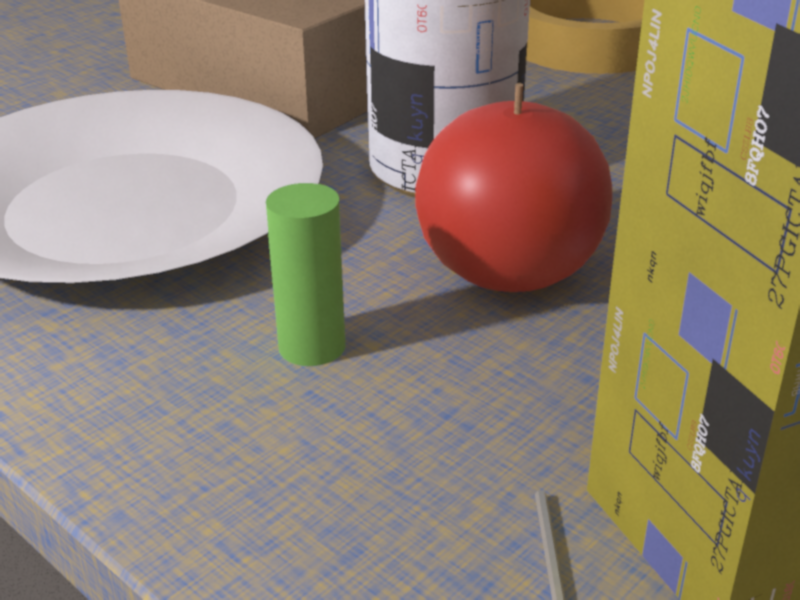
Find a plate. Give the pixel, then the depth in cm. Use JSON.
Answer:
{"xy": [140, 181], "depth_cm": 46.3}

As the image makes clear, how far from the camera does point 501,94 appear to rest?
16.97 inches

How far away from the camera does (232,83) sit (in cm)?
51.8

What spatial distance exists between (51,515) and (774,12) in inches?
9.03

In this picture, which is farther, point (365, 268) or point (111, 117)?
point (111, 117)

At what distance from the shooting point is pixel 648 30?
0.759ft

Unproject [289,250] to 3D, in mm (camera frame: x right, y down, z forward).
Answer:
(-34, -15, 336)

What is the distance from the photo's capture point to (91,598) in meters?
0.312

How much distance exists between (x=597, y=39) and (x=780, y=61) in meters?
0.373

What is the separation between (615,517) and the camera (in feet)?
0.974

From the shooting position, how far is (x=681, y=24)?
22.1cm

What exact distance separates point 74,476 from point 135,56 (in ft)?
0.987

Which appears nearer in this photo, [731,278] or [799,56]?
[799,56]

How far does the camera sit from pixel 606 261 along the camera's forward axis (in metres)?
0.413

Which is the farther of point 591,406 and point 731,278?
point 591,406

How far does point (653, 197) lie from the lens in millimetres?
244

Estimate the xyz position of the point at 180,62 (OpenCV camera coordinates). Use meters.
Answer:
(-0.109, -0.117, 0.536)

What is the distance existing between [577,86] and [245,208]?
0.207 meters
